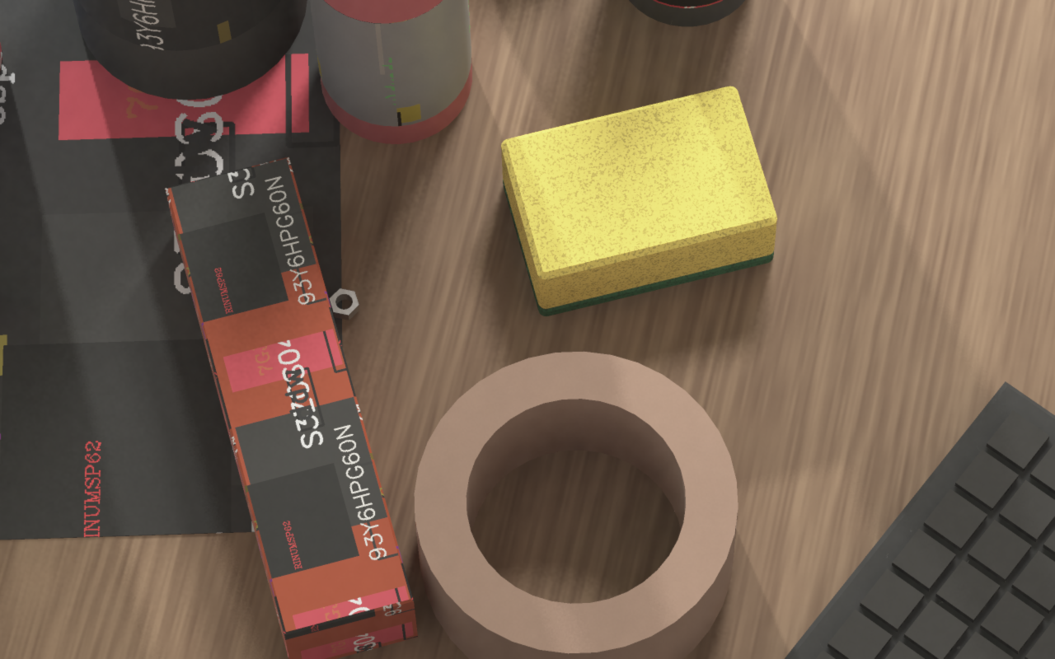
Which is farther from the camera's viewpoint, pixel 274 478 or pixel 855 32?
pixel 855 32

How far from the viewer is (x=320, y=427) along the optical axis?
1447 mm

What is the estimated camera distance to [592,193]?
148.5 cm

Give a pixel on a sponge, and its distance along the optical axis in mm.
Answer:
(639,201), 1484 mm

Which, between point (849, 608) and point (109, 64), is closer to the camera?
point (849, 608)

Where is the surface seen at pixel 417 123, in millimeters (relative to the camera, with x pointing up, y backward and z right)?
(76, -1521, -41)

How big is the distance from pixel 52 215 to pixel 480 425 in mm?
197

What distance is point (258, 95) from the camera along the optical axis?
1543 mm

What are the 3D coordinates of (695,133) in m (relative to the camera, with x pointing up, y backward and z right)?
(0.071, -1.494, 0.061)

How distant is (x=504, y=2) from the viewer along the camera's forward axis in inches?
61.32

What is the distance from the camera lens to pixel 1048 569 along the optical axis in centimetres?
144.5

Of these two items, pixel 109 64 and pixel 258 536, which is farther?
pixel 109 64

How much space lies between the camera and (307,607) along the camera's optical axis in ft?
4.658

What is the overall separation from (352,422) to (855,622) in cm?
18.9

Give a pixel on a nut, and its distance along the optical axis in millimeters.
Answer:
[341,296], 1506 millimeters

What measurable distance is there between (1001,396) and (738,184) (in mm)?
121

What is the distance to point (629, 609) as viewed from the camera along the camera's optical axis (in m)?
1.408

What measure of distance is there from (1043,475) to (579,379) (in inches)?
6.64

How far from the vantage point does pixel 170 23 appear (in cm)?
148.6
